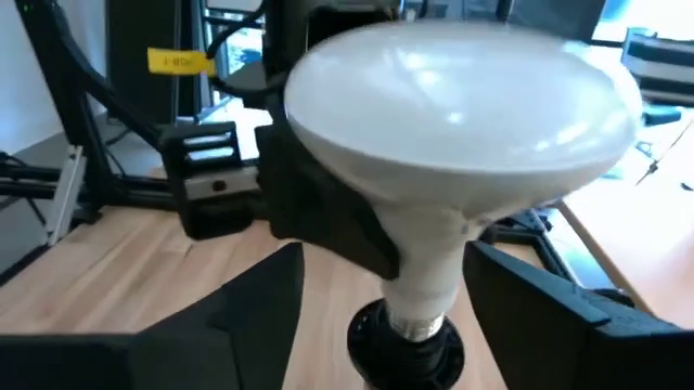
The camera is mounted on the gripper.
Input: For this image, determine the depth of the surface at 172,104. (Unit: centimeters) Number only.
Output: 251.5
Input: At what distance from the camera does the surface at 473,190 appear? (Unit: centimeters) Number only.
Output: 8.2
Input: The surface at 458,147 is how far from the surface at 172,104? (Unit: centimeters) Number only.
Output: 284.4
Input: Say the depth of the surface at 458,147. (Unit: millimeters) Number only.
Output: 82
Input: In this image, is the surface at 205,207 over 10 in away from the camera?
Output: No.
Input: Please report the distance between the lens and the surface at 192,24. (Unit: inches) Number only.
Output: 96.9
